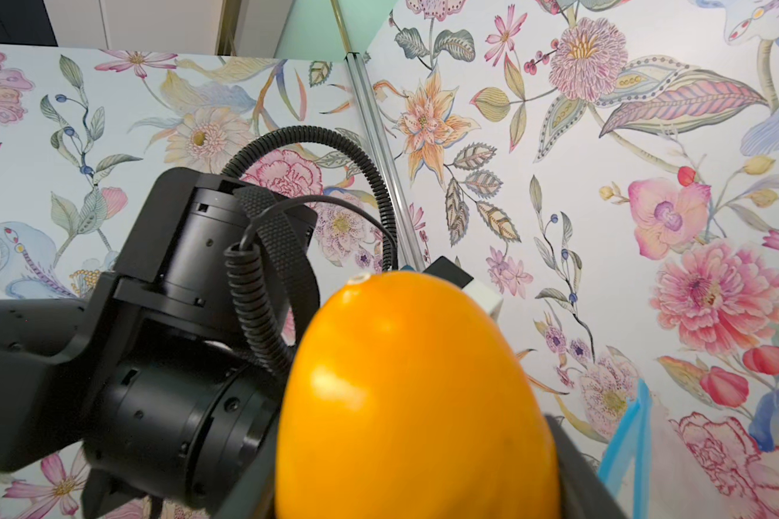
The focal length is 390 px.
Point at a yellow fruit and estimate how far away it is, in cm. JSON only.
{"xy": [390, 456], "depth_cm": 6.2}
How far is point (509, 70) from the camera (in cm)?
56.0
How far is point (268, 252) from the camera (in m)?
0.157
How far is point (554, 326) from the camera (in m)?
0.563
